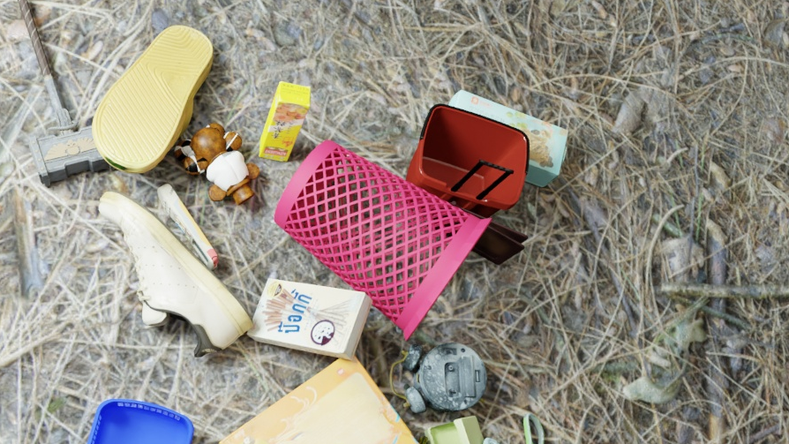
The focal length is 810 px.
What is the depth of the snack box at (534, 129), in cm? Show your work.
Opposite edges: (448, 104), (566, 150)
Real size across the view ≈ 18.0 cm
Apparent size = sqrt((566 - 448)^2 + (150 - 104)^2) = 127 px
Distance = focal length * real size / apparent size = 810 * 18.0 / 127 = 114.8 cm
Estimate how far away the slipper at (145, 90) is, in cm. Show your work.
Opposite edges: (207, 36), (105, 161)
Real size across the view ≈ 20.9 cm
Apparent size = sqrt((207 - 105)^2 + (161 - 36)^2) = 161 px
Distance = focal length * real size / apparent size = 810 * 20.9 / 161 = 105.1 cm
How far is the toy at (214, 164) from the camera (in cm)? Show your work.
Opposite edges: (197, 130), (245, 202)
Real size across the view ≈ 11.4 cm
Apparent size = sqrt((245 - 197)^2 + (202 - 130)^2) = 87 px
Distance = focal length * real size / apparent size = 810 * 11.4 / 87 = 106.1 cm
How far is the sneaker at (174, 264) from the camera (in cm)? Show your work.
Opposite edges: (99, 198), (238, 338)
Real size across the view ≈ 24.3 cm
Apparent size = sqrt((238 - 99)^2 + (338 - 198)^2) = 197 px
Distance = focal length * real size / apparent size = 810 * 24.3 / 197 = 99.9 cm
